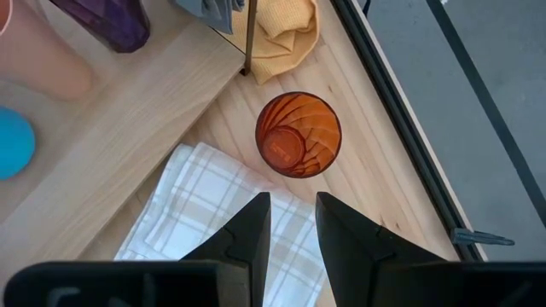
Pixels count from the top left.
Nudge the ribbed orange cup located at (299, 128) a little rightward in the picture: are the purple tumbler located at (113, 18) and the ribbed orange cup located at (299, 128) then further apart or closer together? Further apart
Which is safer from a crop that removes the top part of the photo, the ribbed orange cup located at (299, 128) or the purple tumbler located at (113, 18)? The ribbed orange cup
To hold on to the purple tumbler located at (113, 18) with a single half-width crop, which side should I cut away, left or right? Right
